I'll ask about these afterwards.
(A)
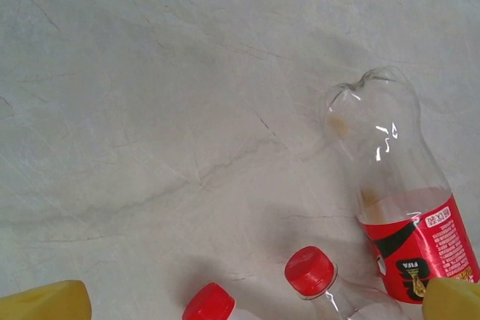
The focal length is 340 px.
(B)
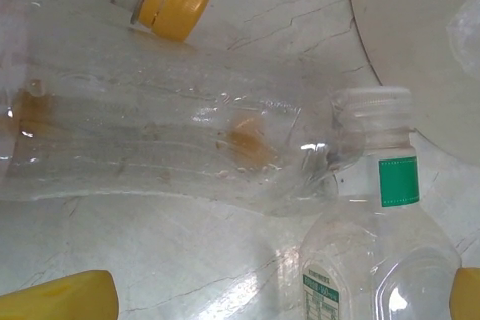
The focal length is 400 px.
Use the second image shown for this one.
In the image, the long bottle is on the left.
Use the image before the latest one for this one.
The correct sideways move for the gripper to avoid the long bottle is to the left.
